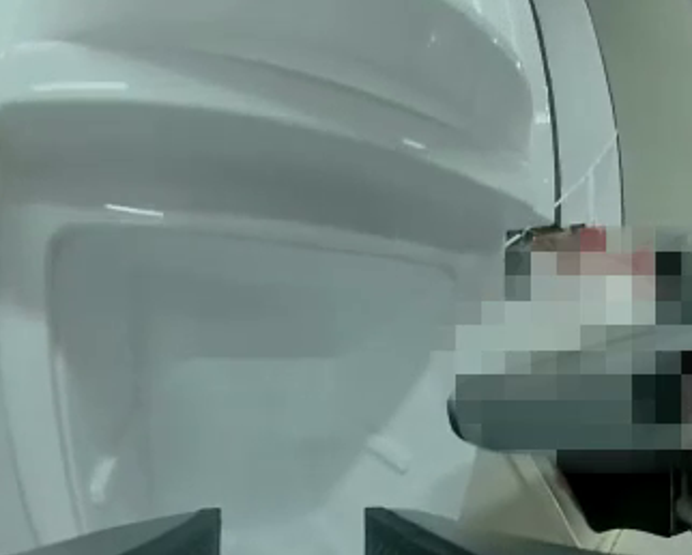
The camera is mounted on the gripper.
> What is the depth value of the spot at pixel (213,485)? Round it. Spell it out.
Twenty-seven centimetres.
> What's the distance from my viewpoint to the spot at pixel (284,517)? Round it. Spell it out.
Twenty-nine centimetres.
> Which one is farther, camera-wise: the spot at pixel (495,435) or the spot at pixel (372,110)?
The spot at pixel (372,110).
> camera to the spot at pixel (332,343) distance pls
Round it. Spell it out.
Thirty-two centimetres.
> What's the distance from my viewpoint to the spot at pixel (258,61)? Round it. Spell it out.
Ten centimetres.
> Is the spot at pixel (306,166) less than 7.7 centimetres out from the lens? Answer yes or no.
No.
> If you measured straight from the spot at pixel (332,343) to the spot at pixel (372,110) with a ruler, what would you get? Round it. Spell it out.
Twenty-four centimetres.
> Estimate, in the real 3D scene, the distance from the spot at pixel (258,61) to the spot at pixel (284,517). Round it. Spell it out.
Thirty-nine centimetres.
